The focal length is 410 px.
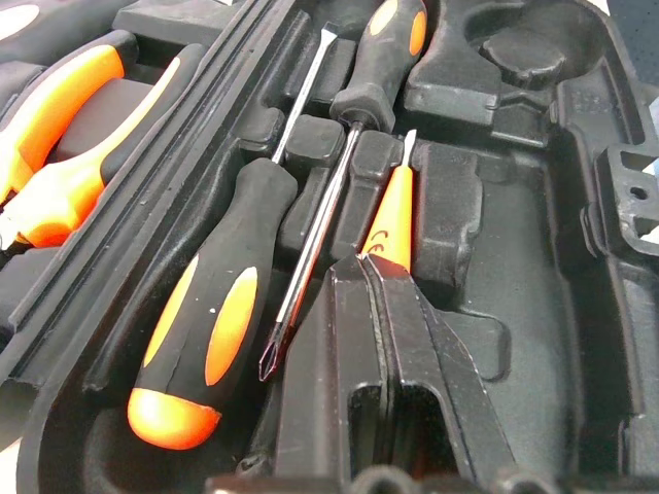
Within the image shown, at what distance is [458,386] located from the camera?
66 mm

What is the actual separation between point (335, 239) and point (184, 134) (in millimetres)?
58

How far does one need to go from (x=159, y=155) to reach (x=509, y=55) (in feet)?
0.491

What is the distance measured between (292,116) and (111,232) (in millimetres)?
73

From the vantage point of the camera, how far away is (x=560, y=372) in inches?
4.32

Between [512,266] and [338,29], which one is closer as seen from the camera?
[512,266]

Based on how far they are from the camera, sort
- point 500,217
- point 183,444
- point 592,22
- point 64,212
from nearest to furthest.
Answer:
point 183,444, point 64,212, point 500,217, point 592,22

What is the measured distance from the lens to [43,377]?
3.41 inches

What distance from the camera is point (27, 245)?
0.109 meters

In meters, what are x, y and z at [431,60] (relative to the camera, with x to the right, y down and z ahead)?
(0.040, -0.075, 0.159)

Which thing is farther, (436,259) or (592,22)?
(592,22)

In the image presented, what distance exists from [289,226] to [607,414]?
94 millimetres

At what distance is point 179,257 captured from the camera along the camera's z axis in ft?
0.362

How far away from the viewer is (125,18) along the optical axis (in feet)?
0.560

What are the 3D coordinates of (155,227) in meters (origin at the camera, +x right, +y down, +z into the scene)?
(-0.045, -0.006, 0.106)

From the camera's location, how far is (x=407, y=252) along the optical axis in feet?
0.371

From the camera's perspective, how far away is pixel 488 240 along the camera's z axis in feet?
0.437

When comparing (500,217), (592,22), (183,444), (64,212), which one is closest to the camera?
(183,444)

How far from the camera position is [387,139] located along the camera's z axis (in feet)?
0.440

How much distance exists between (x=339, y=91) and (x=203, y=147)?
6.6 cm

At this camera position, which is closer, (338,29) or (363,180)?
(363,180)

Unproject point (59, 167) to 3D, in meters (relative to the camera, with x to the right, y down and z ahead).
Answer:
(-0.079, -0.024, 0.117)

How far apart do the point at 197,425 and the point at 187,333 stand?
0.78 inches
